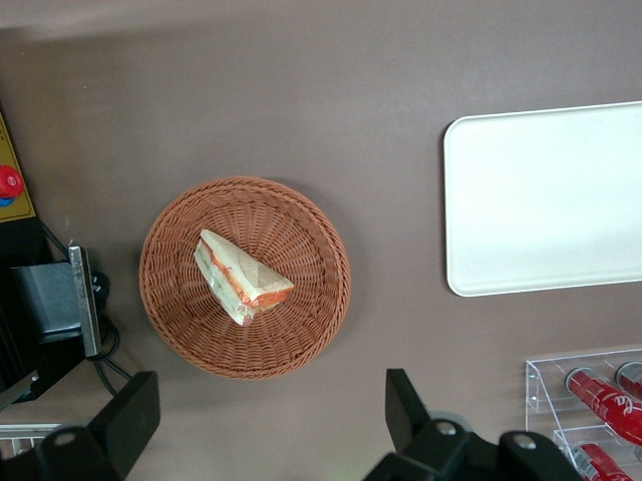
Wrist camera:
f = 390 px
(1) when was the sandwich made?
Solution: i can't tell from the photo when it was made.
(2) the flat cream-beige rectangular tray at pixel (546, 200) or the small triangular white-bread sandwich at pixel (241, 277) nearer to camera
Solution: The small triangular white-bread sandwich
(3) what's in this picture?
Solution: a view from above of a grey surface with a triangular sandwich in a round wicker basket, a pale rectangular tray, red cans or bottles in a clear holder, and some dark equipment around the edges.
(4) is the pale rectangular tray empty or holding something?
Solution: it's empty
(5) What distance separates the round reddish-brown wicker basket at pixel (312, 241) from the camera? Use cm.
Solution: Around 56.8 cm
